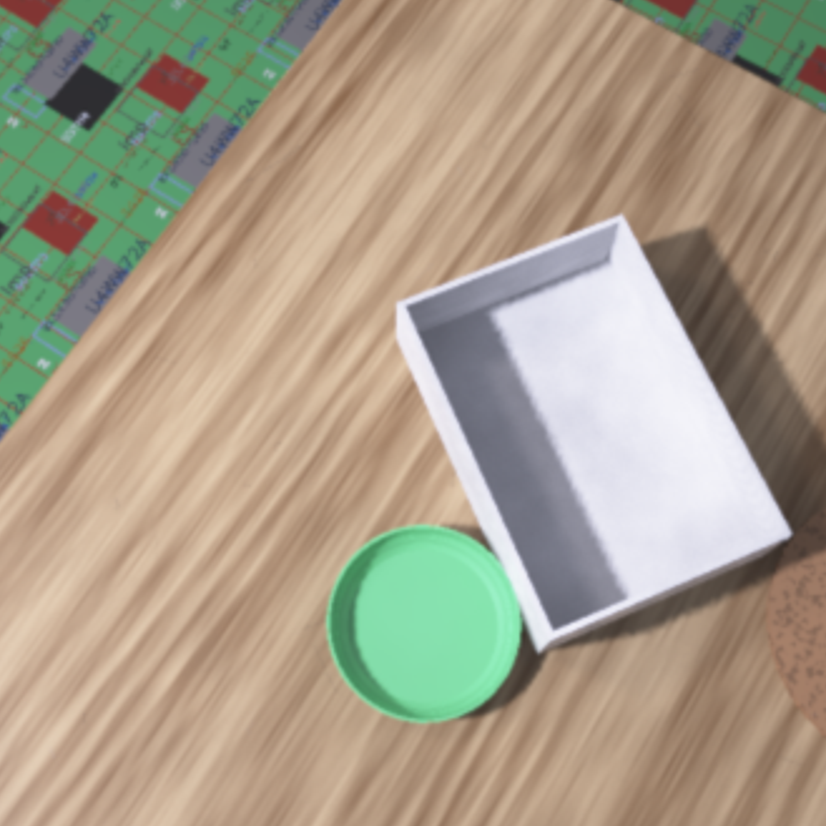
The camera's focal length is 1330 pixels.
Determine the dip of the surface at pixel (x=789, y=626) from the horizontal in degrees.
0°
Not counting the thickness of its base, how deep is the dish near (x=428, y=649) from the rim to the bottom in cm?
0.9 cm
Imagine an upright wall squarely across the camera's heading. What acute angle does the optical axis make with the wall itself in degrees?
16°
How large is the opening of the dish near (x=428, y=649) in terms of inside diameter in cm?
6.3 cm
